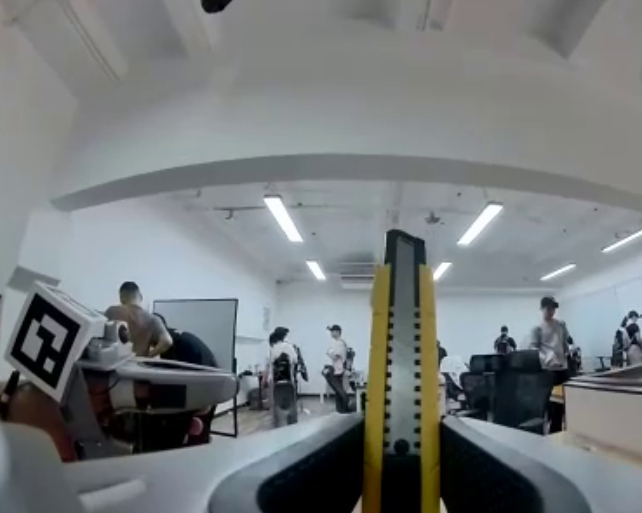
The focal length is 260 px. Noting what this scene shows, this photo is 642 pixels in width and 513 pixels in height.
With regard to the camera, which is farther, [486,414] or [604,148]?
[486,414]

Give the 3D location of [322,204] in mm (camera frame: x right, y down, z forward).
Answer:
(13, -810, 4201)

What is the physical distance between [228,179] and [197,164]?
0.198 m

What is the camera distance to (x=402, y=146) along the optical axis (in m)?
1.298

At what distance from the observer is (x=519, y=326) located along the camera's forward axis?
5139 millimetres

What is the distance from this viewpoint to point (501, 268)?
5.341m

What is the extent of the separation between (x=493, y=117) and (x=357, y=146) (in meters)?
0.874

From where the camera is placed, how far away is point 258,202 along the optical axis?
4.254 meters

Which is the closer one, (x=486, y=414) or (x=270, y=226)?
(x=486, y=414)

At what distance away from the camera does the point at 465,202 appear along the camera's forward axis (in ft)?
12.873

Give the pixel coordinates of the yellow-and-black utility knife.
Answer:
(397, 447)

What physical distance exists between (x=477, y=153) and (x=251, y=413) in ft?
18.806

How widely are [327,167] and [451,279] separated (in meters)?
5.494

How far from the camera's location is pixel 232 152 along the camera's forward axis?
146.7 cm

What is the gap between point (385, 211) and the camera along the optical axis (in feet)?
14.036

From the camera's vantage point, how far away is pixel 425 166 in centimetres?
131.9

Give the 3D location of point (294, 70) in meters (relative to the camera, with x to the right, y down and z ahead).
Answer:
(-0.237, -1.230, 1.664)
